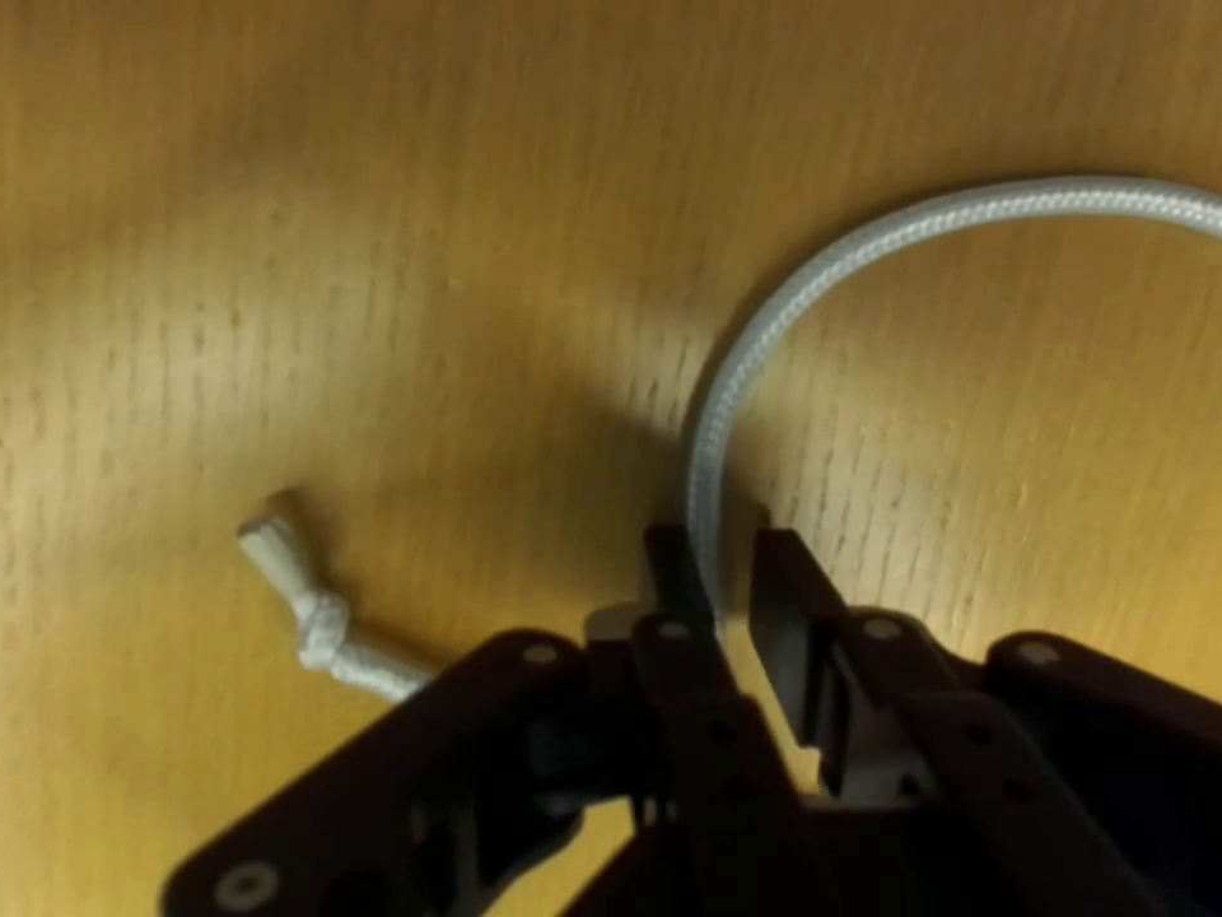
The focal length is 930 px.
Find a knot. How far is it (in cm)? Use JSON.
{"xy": [318, 606], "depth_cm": 15.8}
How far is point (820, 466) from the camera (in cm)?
16.7
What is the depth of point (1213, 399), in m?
0.17
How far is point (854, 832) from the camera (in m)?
0.09
